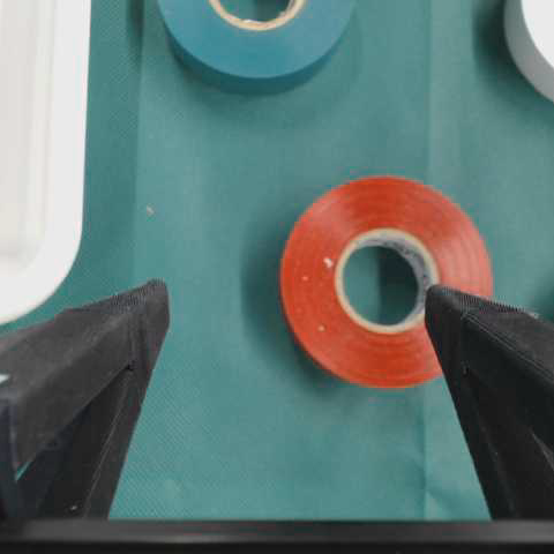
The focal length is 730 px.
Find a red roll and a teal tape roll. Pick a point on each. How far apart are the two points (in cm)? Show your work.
Red roll: at (390, 212), depth ≈ 26.0 cm
Teal tape roll: at (239, 54), depth ≈ 26.6 cm
Gap in the image plane ≈ 7.9 cm
Depth gap = 26.6 − 26.0 = 0.6 cm
Distance = √(gap in the image plane² + depth gap²) = √(7.9² + 0.6²) = 7.9 cm
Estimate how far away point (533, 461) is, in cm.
12.9
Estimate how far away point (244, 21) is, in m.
0.268
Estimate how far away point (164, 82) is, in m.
0.278
